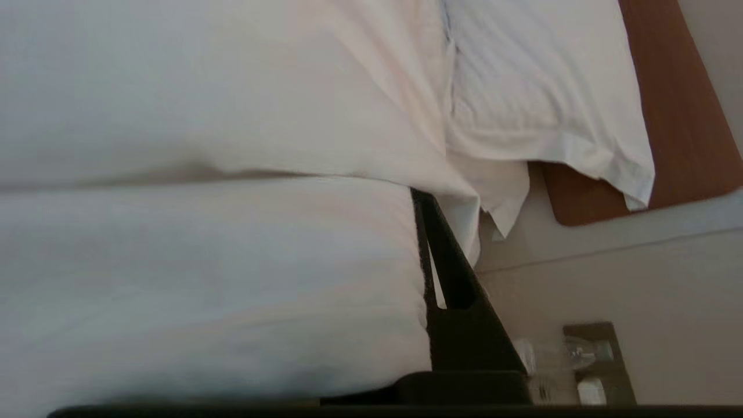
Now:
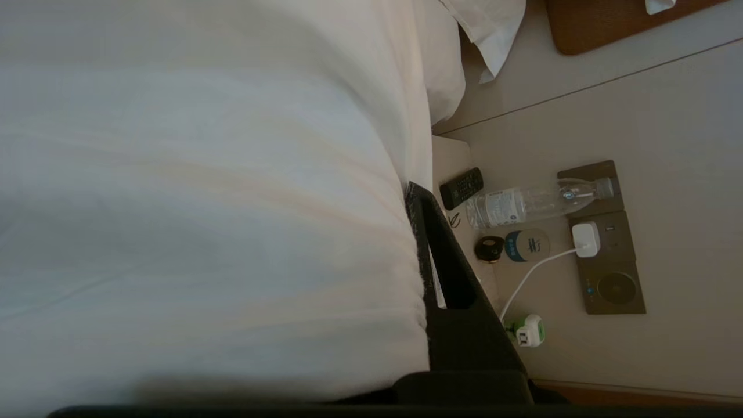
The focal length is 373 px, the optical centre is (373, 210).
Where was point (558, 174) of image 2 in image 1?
[564, 328]
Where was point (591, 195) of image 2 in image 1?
[593, 355]
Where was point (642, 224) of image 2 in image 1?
[644, 386]
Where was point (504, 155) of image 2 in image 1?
[514, 304]
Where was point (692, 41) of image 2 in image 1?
[668, 230]
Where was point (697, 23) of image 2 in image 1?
[670, 216]
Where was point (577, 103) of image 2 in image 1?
[577, 267]
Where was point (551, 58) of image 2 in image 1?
[553, 226]
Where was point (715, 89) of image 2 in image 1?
[693, 272]
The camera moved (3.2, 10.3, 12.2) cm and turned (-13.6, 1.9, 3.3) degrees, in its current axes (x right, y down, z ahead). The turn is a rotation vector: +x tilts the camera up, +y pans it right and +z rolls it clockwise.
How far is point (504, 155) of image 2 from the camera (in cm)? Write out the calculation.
Match in image 1: (514, 304)
Lens distortion: small
Corrected for the turn = (514, 304) rotated by (13.6, -1.9, -3.3) degrees = (499, 206)
Parallax in y = 206 - 155 = 51 px
Pixels from centre = 206 - 210 = -4 px
Depth = (focal length * move down - pixels from centre * move ahead) / parallax = (373 * 10.3 - (-4) * 12.2) / 51 = (3841.9 - (-48.8)) / 51 = 3890.7 / 51 = 76.3 cm
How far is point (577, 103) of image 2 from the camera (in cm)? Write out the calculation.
Match in image 1: (577, 267)
Lens distortion: small
Corrected for the turn = (577, 267) rotated by (13.6, -1.9, -3.3) degrees = (561, 167)
Parallax in y = 167 - 103 = 64 px
Pixels from centre = 167 - 210 = -43 px
Depth = (focal length * move down - pixels from centre * move ahead) / parallax = (373 * 10.3 - (-43) * 12.2) / 64 = (3841.9 - (-524.6)) / 64 = 4366.5 / 64 = 68.2 cm
